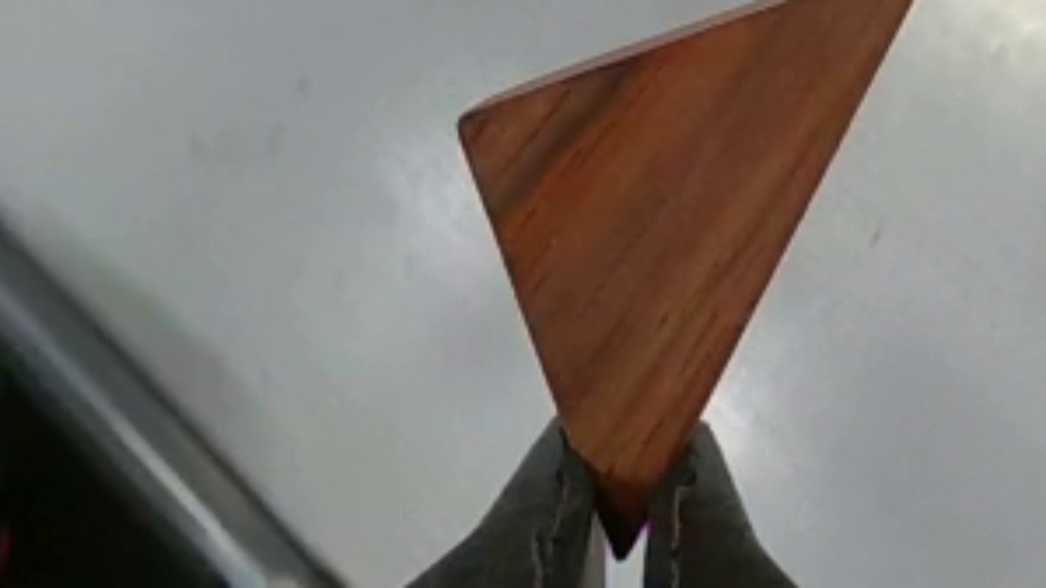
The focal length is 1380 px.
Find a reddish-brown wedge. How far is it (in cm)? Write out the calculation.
Pixel: (648, 176)
Edge pixels: (485, 104), (778, 254)
Span in the image = sqrt((778 - 485)^2 + (254 - 104)^2) = 329 px
True span ≈ 2.9 cm
Depth = focal length * true span / span in the image = 1380 * 2.9 / 329 = 12.2 cm
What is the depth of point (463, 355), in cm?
36.1
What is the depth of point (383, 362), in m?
0.367
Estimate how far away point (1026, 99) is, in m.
0.324
